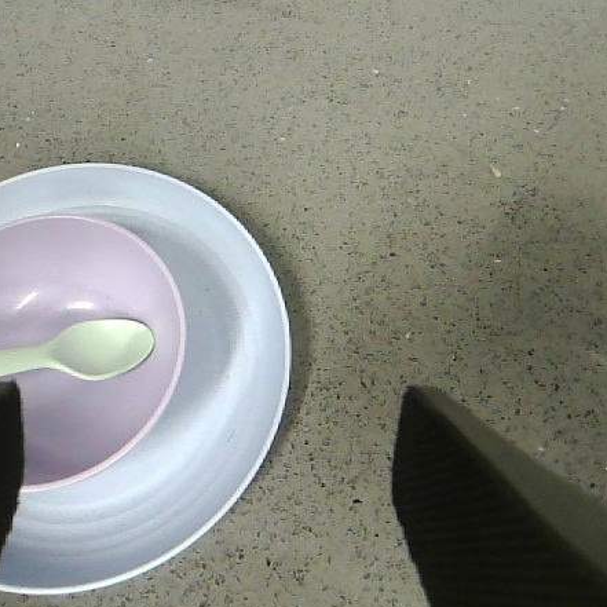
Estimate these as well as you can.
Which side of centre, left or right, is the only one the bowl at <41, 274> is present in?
left

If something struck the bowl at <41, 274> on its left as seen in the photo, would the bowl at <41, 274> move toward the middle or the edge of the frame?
the middle

